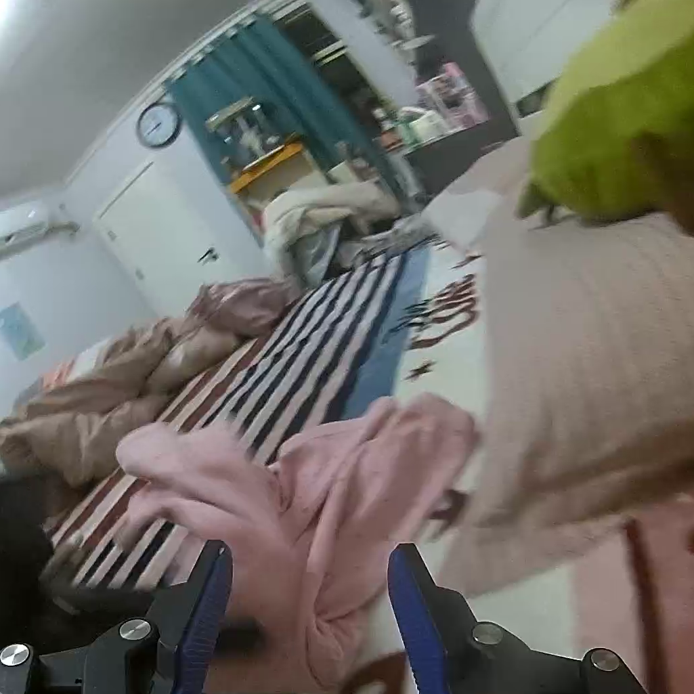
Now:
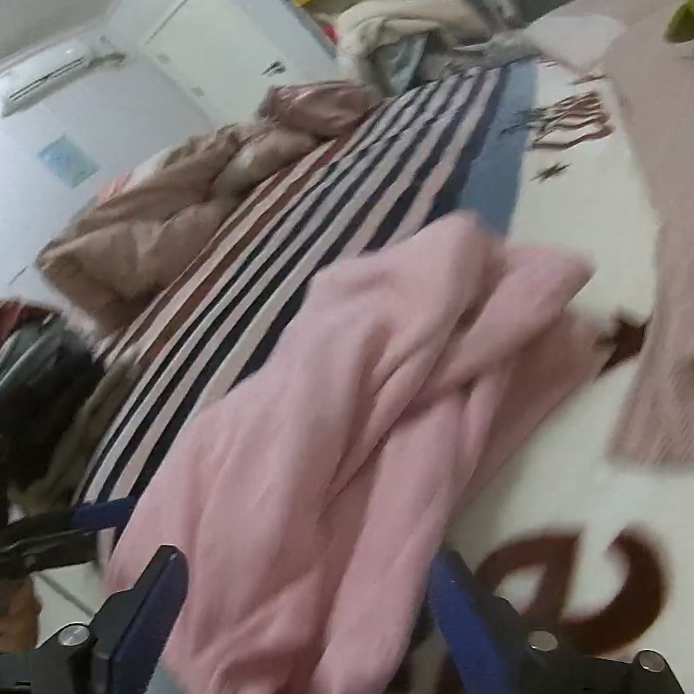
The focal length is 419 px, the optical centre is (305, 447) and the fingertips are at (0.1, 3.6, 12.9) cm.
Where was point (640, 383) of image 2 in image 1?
[460, 534]
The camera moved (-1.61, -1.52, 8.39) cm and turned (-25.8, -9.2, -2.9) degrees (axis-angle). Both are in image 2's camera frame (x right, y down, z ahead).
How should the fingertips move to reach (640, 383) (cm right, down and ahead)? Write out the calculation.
Same point in image 1: (460, 534)
Lens distortion: too large to triangulate
Estimated depth ≈ 13.6 cm
Right of the camera ≈ 14.6 cm
Down from the camera ≈ -2.8 cm
From the fingertips = (right, down, depth) − fingertips = (14.6, -2.8, 13.6) − (0.1, 3.6, 12.9) = (14.5, -6.4, 0.7) cm
Between the fingers? no
